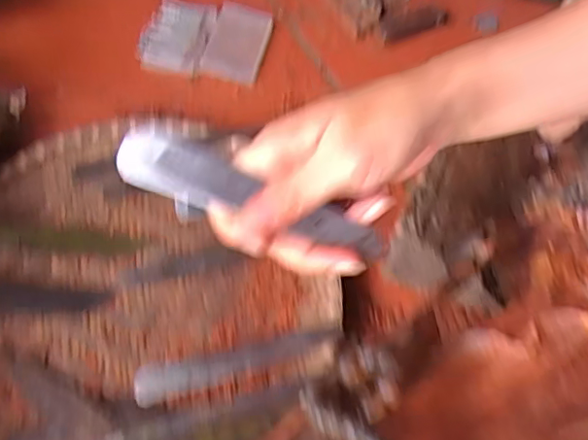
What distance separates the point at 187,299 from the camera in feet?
1.504

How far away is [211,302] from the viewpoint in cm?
45.5

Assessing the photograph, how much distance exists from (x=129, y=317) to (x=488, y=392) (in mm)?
300

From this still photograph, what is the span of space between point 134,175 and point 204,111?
1.067 feet

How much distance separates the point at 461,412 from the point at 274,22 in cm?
51.0

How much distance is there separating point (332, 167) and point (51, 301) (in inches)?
12.46

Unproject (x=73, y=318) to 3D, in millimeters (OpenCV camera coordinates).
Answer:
(-179, 79, 453)

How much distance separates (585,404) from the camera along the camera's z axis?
24.1 centimetres

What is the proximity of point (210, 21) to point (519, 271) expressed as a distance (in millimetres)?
444

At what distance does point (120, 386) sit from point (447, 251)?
10.58 inches

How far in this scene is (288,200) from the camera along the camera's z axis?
0.813 feet

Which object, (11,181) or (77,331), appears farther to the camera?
(11,181)

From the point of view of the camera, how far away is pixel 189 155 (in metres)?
0.261

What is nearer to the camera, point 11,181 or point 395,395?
point 395,395

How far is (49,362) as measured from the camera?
436 millimetres

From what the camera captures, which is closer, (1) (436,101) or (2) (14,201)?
(1) (436,101)

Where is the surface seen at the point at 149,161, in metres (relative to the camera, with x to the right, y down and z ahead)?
(-0.069, -0.028, 0.260)

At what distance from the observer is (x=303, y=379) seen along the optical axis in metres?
0.413

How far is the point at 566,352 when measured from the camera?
0.848 ft

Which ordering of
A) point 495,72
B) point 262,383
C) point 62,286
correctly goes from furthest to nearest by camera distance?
point 62,286
point 262,383
point 495,72

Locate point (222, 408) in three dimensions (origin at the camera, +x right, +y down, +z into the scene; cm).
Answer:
(-5.1, 13.3, 40.6)

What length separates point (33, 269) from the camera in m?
0.468

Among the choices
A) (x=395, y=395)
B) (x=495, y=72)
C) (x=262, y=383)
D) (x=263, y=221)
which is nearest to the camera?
(x=395, y=395)
